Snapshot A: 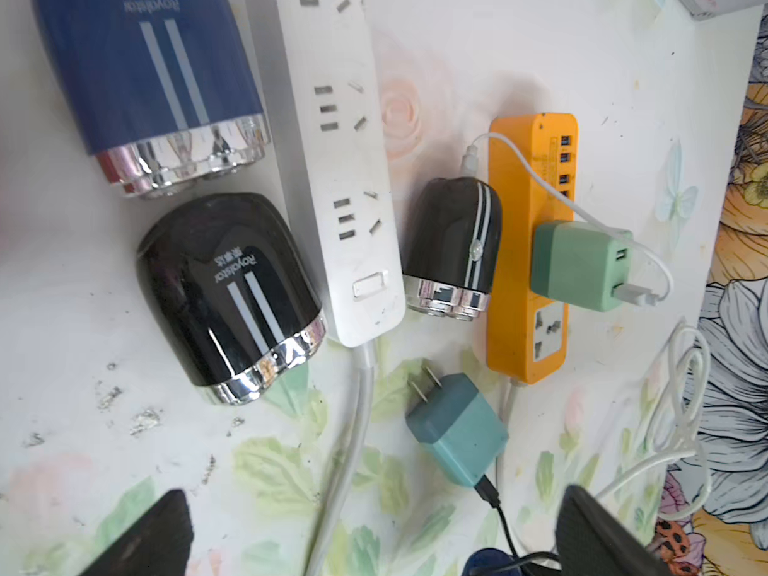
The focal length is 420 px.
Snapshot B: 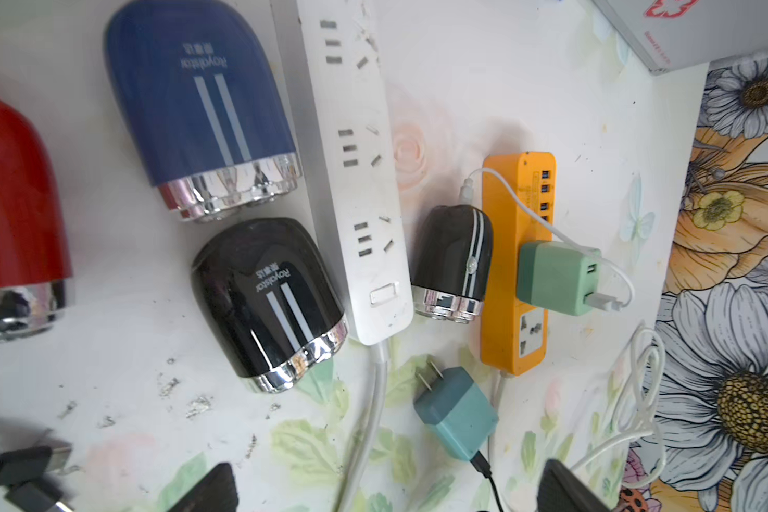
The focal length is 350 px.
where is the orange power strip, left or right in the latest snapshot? right
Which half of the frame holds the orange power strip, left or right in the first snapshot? right
